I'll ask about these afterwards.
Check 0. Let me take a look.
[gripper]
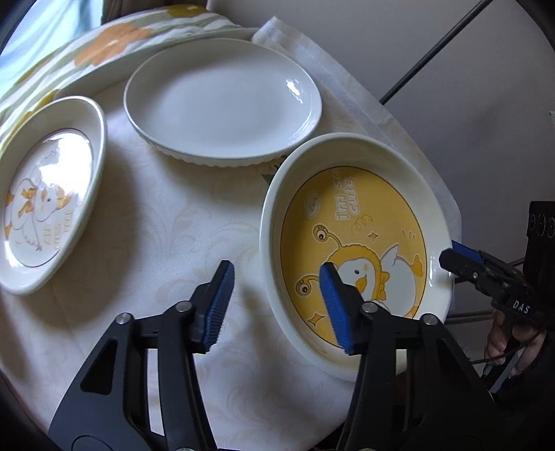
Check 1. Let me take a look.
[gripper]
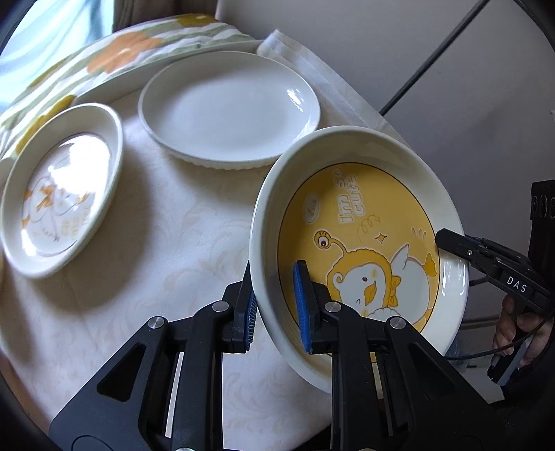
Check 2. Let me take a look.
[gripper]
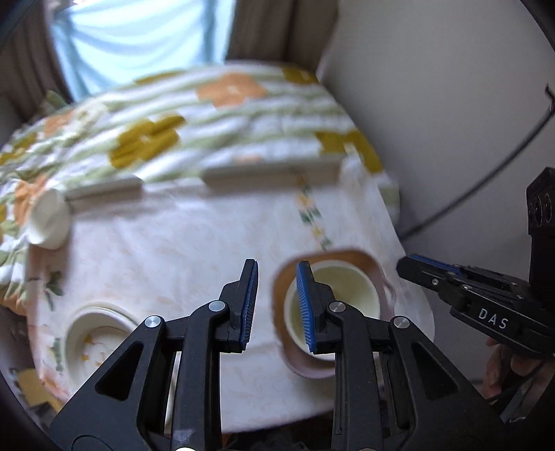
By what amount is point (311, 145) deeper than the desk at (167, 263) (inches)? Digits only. 16.2
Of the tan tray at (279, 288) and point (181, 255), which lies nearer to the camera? tan tray at (279, 288)
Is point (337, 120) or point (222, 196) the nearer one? point (222, 196)
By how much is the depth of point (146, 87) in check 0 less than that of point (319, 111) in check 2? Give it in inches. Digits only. 25.3
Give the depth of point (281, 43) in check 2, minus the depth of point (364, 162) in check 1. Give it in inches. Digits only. 27.9
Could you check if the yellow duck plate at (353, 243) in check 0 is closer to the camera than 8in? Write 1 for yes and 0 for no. 1
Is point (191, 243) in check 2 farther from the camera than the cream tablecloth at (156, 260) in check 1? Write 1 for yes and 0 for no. 1
